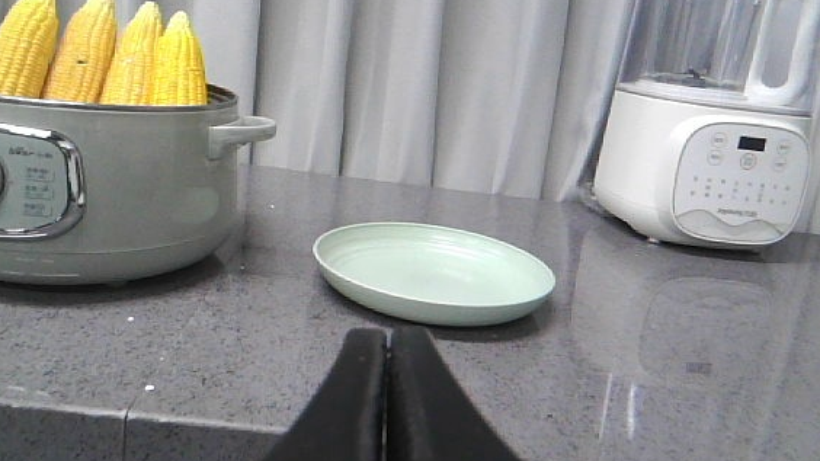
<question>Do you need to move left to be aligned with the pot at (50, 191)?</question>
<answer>Yes</answer>
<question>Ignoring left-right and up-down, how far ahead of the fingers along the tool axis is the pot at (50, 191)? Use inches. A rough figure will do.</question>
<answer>About 13in</answer>
